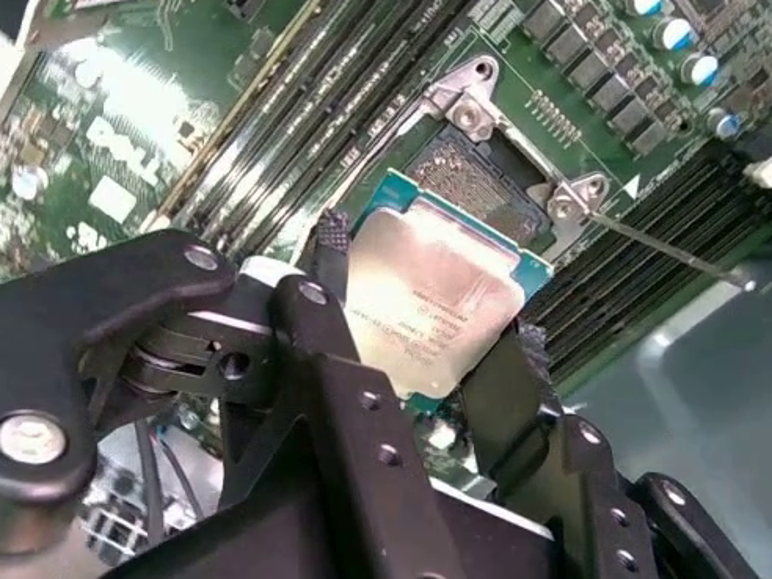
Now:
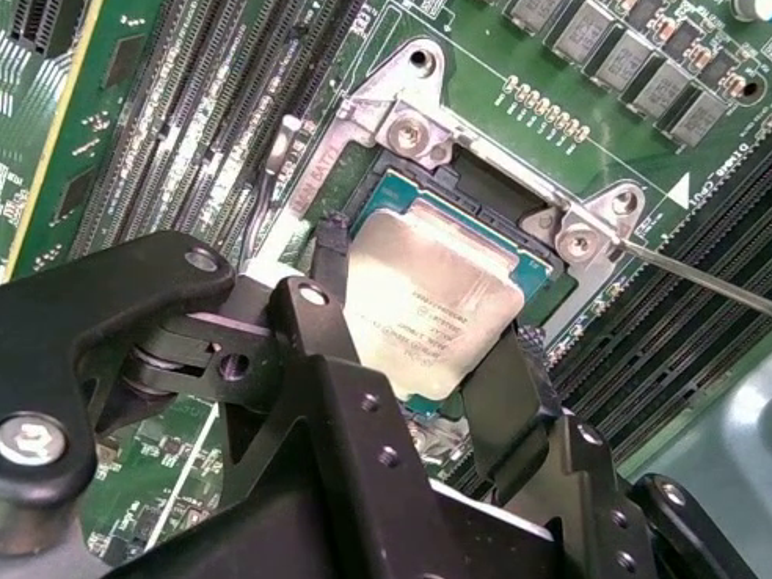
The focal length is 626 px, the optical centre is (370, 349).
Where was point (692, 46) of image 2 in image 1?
[652, 92]
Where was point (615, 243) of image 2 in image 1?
[586, 214]
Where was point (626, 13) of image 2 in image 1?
[616, 63]
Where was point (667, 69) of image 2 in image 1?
[635, 104]
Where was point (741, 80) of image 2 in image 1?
[679, 120]
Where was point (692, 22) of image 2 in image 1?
[654, 77]
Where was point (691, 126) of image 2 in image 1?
[645, 142]
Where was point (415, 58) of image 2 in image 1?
[479, 67]
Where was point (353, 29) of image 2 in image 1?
[445, 41]
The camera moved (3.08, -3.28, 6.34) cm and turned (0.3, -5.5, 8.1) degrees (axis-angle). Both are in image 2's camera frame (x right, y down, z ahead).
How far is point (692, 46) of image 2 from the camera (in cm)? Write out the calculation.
In image 1: (652, 92)
Lens distortion: small
Without the rotation = (652, 92) rotated by (-0.3, 5.5, -8.1) degrees = (685, 41)
Parallax in x = 685 - 692 = -7 px, too small to triangulate
Depth ~ 12.4 cm
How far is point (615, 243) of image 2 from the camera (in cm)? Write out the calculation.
In image 1: (586, 214)
Lens distortion: small
Without the rotation = (586, 214) rotated by (-0.3, 5.5, -8.1) degrees = (633, 178)
Parallax in y = 178 - 243 = -65 px
Pixels from centre = 178 - 349 = -171 px
Depth = (focal length * move down - pixels from centre * move ahead) / parallax = (626 * (-3.28) - (-171) * 6.34) / (-65) = (-2053.28 - (-1084.14)) / (-65) = -969.14 / (-65) = 14.9 cm
